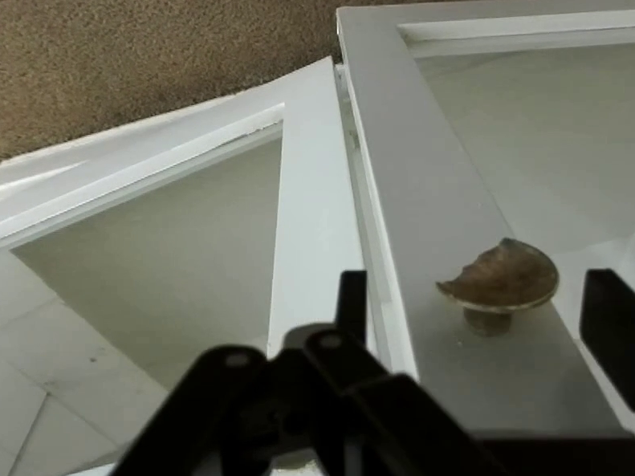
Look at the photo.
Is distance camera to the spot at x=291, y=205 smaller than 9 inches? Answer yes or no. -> No
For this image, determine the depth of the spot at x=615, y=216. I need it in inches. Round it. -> That's 30 inches.
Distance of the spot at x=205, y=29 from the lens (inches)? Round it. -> I'd say 27 inches.
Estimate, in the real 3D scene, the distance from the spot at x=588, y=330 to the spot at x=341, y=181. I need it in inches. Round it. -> Around 9 inches.
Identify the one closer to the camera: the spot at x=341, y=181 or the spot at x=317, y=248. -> The spot at x=317, y=248, it seems.
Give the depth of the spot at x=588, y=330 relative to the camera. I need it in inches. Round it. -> About 6 inches.
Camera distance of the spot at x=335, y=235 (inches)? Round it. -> The camera is 13 inches from the spot at x=335, y=235.
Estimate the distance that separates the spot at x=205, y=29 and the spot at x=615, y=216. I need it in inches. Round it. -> Just about 22 inches.
